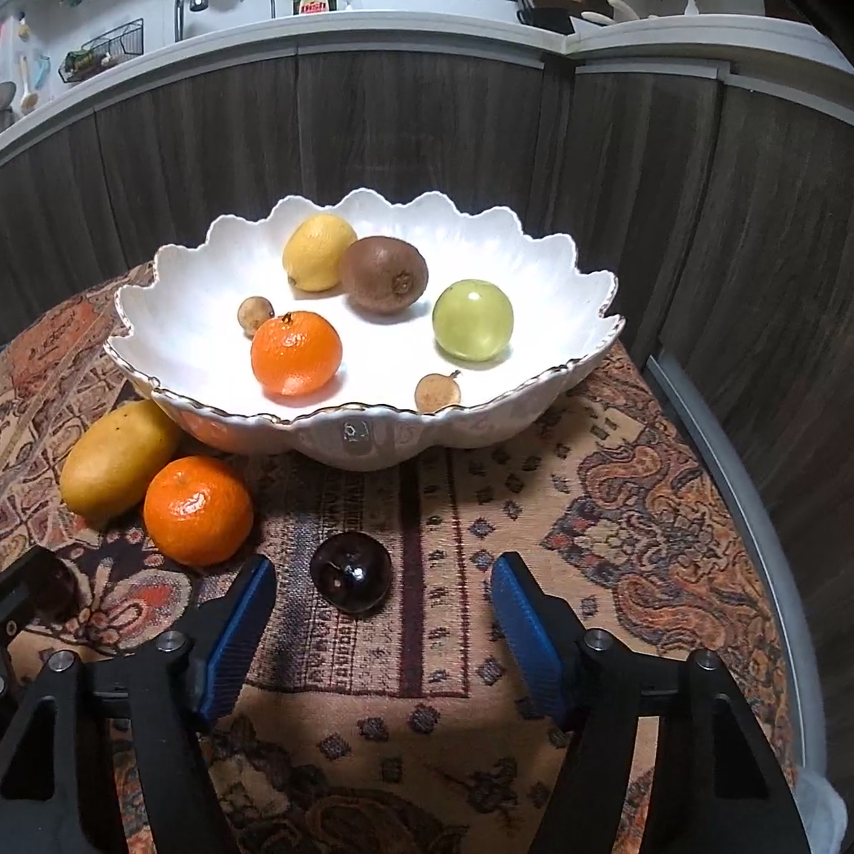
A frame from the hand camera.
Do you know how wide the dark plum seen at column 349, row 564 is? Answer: My estimate is 2.9cm.
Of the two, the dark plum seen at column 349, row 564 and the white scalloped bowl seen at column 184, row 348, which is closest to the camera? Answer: The dark plum is nearer.
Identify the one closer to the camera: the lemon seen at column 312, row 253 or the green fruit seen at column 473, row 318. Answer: The green fruit is nearer the lens.
